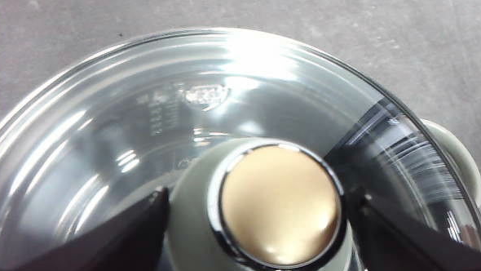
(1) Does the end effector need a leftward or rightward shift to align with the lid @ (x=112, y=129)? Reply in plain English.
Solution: In the photo, the lid @ (x=112, y=129) is found to the left of the gripper.
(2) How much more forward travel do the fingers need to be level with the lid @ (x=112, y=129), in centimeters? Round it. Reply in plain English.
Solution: Along the tool axis, the lid @ (x=112, y=129) sits beyond the tool tip by 7 centimeters.
